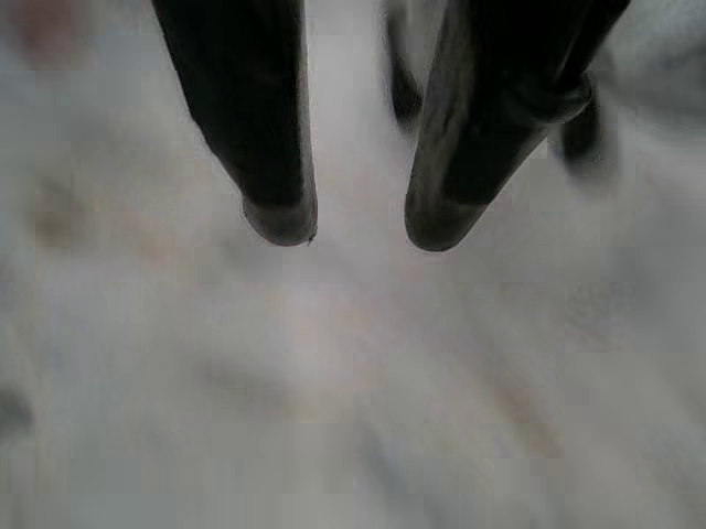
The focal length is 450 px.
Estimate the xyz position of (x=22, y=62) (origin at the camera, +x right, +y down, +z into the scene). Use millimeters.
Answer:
(-715, -419, 962)

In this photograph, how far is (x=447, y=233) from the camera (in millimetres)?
92

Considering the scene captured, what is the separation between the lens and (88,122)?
0.919 metres

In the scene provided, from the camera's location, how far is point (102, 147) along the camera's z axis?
2.950 ft

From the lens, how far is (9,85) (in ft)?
3.099

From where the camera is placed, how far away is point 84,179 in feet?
2.874

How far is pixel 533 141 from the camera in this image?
0.207 ft

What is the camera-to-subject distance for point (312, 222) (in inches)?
3.63

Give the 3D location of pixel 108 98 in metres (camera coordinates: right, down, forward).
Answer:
(-0.515, -0.332, 0.933)

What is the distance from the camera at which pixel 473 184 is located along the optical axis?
70mm

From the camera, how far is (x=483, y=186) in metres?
0.071

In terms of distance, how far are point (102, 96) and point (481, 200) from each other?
3.524ft

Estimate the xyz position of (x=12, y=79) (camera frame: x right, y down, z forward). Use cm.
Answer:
(-72.7, -37.6, 94.9)
